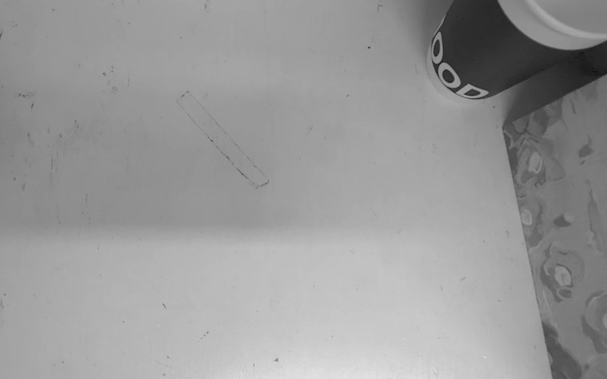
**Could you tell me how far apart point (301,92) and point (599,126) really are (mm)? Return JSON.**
{"estimate_mm": 185}

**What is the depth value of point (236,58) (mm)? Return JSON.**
{"estimate_mm": 280}

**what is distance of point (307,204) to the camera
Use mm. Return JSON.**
{"estimate_mm": 270}

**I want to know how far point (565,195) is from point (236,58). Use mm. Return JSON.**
{"estimate_mm": 247}

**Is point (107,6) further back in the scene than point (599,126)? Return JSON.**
{"estimate": true}

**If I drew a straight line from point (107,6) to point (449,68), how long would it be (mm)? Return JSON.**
{"estimate_mm": 258}

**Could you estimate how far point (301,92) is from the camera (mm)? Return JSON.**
{"estimate_mm": 283}

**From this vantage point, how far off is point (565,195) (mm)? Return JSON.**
{"estimate_mm": 251}

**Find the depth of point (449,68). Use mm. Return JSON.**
{"estimate_mm": 269}

